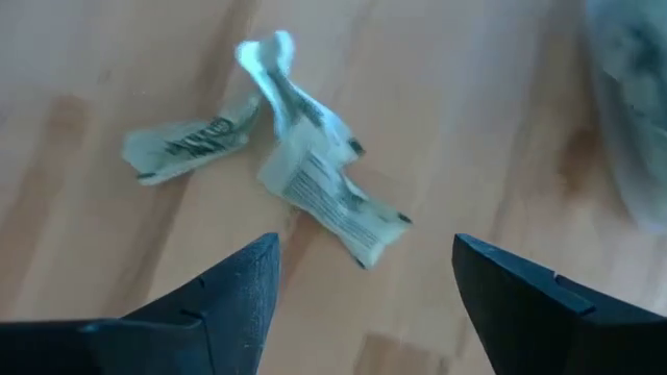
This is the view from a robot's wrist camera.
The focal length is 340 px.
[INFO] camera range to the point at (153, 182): 13.2 centimeters.
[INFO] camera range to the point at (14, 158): 12.8 centimeters.
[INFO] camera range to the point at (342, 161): 13.9 centimeters.
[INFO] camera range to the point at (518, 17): 15.2 centimeters.
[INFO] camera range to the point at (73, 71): 13.1 centimeters.
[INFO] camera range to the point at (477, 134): 14.8 centimeters.
